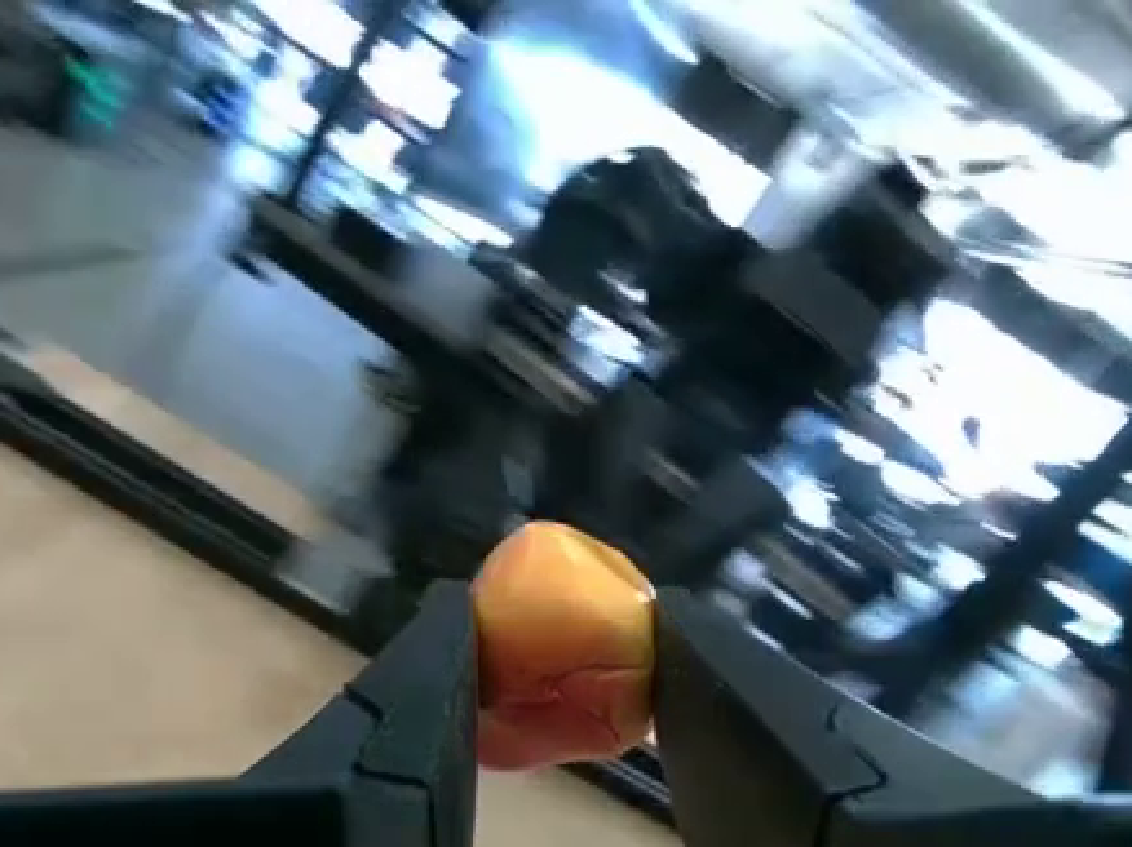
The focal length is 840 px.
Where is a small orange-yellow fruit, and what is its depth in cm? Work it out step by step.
Pixel: (562, 592)
Endpoints: (558, 524), (570, 761)
Apparent size = √((570 − 558)² + (761 − 524)²) = 237 px
True size ≈ 3.0 cm
Depth = focal length × true size / apparent size = 840 × 3.0 / 237 = 10.6 cm
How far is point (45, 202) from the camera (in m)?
3.53
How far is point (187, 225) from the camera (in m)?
4.34
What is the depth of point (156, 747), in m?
0.47
